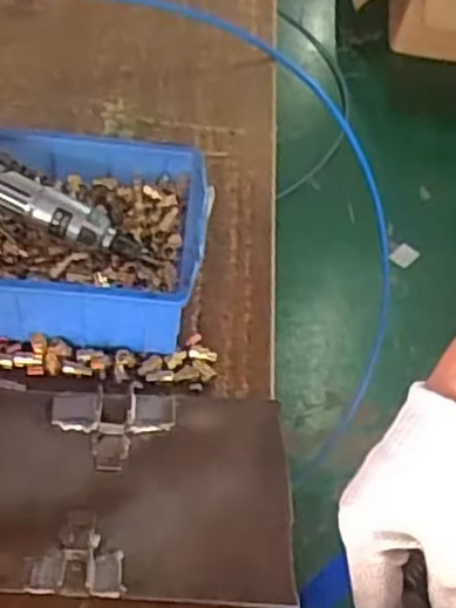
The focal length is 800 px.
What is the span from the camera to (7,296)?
66.0 cm

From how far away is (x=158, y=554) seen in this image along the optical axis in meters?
0.579

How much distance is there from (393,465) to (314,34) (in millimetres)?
2393

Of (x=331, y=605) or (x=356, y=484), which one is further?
(x=331, y=605)

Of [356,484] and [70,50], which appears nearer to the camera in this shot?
[356,484]

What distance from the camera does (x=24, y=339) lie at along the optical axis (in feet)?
2.290

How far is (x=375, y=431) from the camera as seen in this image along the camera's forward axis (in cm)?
156.8

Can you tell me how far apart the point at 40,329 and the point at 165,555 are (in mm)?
234

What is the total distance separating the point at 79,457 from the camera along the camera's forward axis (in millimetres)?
625

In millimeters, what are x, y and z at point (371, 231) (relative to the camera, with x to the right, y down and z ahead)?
(357, -178, 2051)

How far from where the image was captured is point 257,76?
1.031 metres

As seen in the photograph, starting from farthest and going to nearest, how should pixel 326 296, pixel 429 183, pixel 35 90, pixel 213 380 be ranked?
pixel 429 183 > pixel 326 296 > pixel 35 90 > pixel 213 380

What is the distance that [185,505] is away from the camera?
0.610 metres

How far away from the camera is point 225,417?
0.669 m

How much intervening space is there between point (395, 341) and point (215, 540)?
135.9cm

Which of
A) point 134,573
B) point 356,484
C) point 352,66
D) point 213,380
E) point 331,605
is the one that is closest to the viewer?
point 356,484

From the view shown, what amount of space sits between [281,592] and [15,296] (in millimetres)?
320

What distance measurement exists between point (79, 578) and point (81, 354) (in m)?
0.211

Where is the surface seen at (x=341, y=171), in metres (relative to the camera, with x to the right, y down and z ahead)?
(0.289, -0.335, 2.106)

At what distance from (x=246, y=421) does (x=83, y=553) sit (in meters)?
0.181

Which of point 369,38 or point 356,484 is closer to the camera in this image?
point 356,484

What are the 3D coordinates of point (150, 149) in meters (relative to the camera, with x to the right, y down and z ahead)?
(-0.076, -0.148, 0.785)

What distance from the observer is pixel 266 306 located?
30.92 inches
